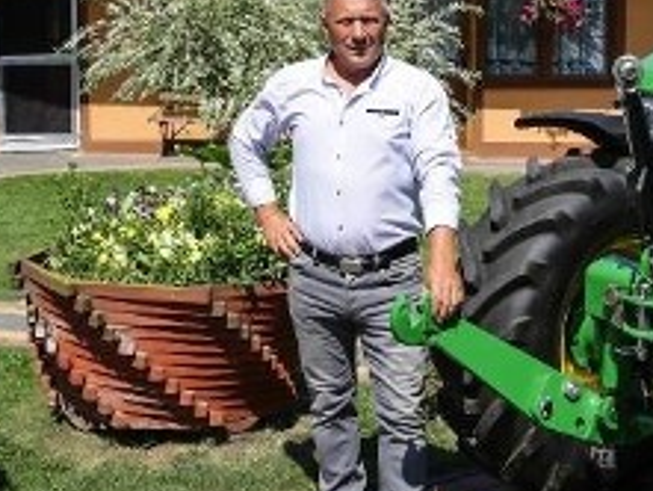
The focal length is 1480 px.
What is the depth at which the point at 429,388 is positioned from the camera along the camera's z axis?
664 cm

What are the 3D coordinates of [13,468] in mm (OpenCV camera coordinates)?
(-1200, 855, 5954)

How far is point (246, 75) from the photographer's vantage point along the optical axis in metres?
9.07

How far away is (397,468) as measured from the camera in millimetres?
4786

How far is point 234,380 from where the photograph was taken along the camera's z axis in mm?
6117

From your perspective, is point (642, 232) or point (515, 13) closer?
point (642, 232)

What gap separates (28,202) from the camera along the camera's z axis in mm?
12921

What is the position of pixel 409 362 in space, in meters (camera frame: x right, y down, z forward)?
(0.26, 0.37, 4.73)

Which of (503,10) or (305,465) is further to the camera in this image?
(503,10)

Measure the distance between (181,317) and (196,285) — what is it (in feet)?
0.60

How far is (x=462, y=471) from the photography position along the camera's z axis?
584 centimetres

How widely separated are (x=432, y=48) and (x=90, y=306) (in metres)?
4.71

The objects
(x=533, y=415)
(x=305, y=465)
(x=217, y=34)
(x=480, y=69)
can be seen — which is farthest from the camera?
(x=480, y=69)

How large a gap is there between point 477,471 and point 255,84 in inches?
152

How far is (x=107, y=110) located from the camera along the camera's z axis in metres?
16.4

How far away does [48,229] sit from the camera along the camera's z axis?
1152cm

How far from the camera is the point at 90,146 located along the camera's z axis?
54.3ft

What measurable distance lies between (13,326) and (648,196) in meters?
4.87

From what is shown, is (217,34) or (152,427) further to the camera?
(217,34)

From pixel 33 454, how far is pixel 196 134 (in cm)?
926

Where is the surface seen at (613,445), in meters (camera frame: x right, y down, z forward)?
(0.86, 0.60, 4.42)

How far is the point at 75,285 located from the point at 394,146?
1.79m

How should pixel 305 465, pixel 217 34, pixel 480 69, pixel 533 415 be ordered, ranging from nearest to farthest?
pixel 533 415 < pixel 305 465 < pixel 217 34 < pixel 480 69
